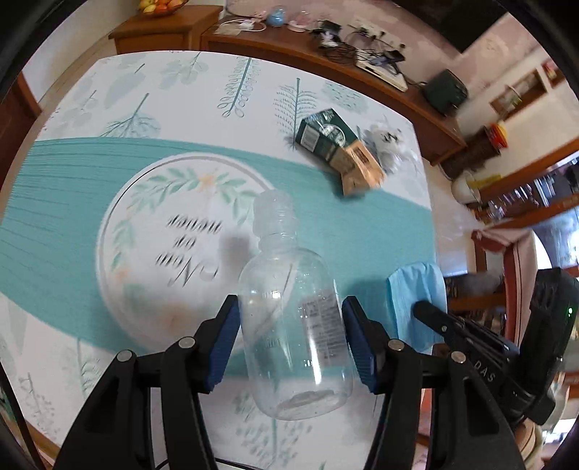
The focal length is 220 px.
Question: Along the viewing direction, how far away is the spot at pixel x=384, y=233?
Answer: 25.6 cm.

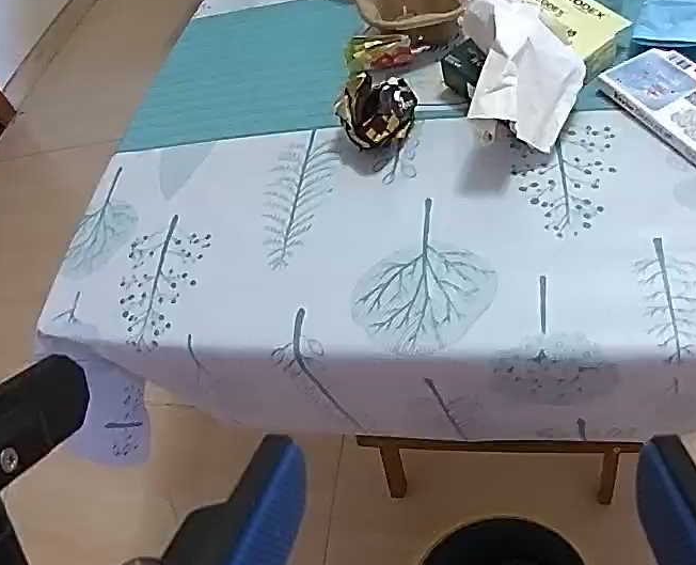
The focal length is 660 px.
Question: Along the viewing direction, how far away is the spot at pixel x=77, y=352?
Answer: 53.5 cm.

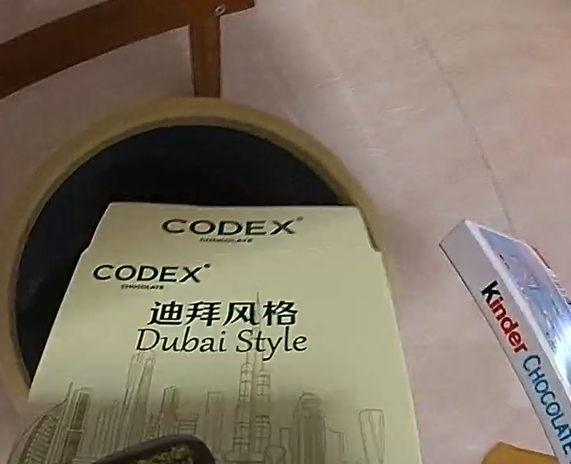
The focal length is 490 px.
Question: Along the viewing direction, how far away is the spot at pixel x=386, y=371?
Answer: 11.1 cm.

